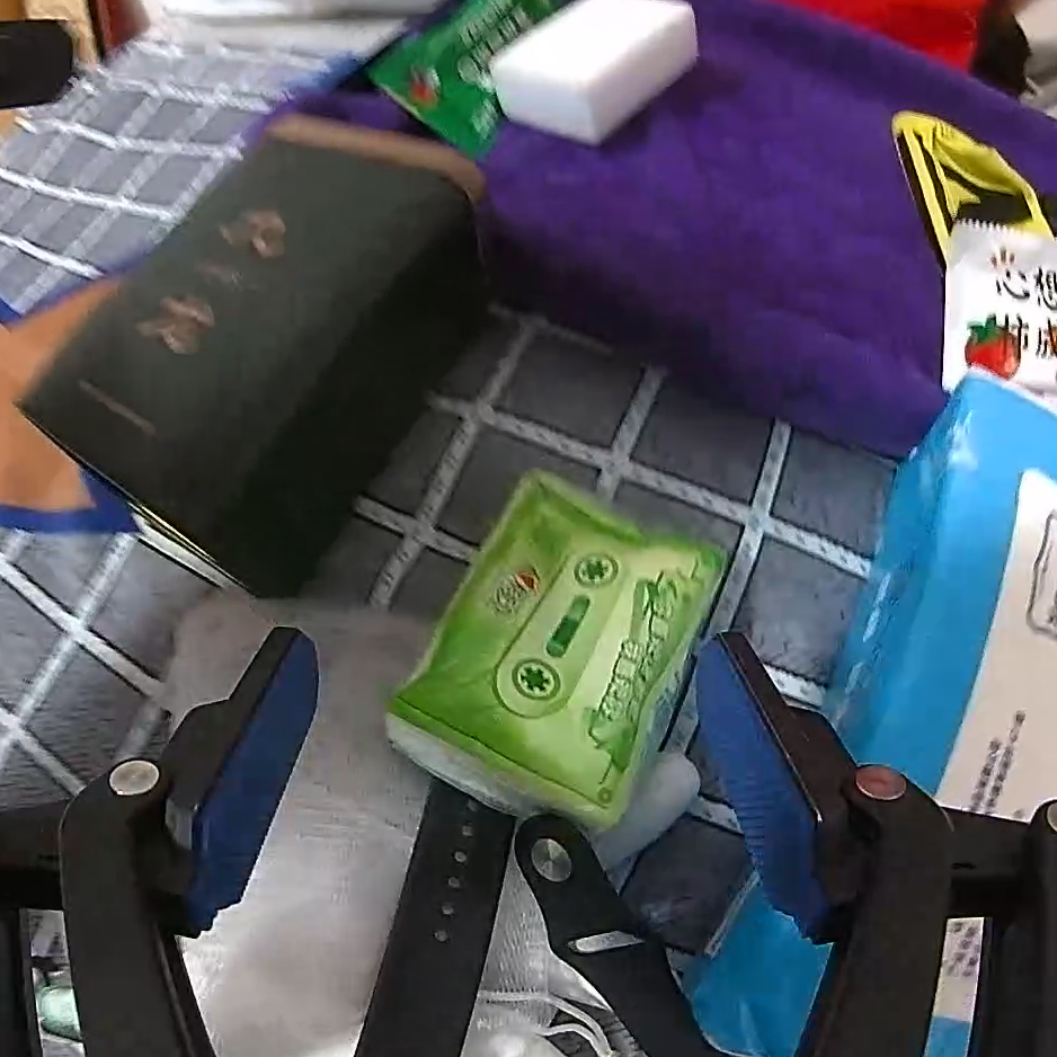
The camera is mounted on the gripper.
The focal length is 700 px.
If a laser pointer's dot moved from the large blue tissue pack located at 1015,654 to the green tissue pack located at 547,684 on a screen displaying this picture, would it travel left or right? left
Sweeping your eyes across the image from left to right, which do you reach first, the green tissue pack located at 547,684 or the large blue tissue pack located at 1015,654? the green tissue pack
